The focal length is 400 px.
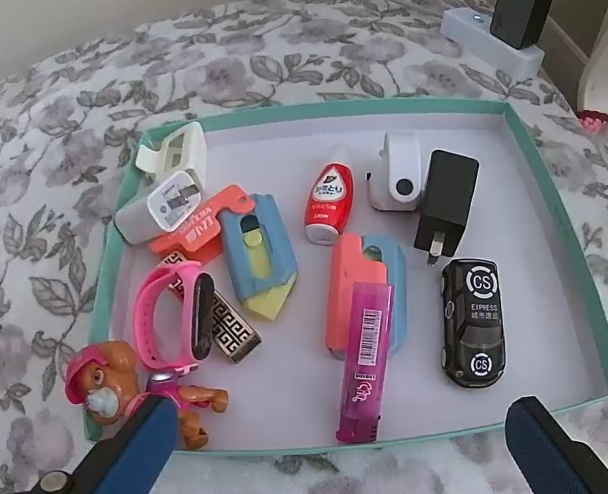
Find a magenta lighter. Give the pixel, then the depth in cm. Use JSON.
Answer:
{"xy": [365, 363], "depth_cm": 17.8}

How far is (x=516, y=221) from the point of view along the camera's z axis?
246 millimetres

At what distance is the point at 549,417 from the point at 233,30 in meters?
0.487

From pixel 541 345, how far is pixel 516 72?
11.23 inches

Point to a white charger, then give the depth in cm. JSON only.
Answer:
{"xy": [161, 215], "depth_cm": 22.7}

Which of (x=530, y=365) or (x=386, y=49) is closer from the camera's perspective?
(x=530, y=365)

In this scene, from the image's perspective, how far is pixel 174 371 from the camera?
0.633 ft

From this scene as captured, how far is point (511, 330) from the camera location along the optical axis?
20.6 centimetres

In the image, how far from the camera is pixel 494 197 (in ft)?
0.847

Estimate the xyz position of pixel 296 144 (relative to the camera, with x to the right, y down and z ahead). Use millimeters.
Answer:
(-7, -80, 300)

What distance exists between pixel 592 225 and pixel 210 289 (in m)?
0.271

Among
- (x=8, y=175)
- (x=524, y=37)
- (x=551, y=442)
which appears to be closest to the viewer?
(x=551, y=442)

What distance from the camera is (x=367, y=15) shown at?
16.59 inches

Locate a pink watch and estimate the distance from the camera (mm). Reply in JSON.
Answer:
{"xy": [166, 317], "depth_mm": 235}

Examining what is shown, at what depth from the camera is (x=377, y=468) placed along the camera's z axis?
0.177m

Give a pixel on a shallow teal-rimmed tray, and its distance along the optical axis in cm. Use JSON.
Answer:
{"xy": [570, 242], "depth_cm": 21.0}

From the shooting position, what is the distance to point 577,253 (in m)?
0.203

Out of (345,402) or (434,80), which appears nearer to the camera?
(345,402)

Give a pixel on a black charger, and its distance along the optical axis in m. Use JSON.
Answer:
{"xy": [448, 204], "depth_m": 0.211}

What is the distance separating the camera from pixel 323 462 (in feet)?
0.597

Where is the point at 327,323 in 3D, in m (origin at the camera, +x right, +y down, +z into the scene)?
(0.012, 0.040, 0.205)

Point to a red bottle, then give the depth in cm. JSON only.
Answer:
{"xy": [327, 202], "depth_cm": 24.1}

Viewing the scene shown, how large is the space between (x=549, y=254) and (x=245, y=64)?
12.95 inches
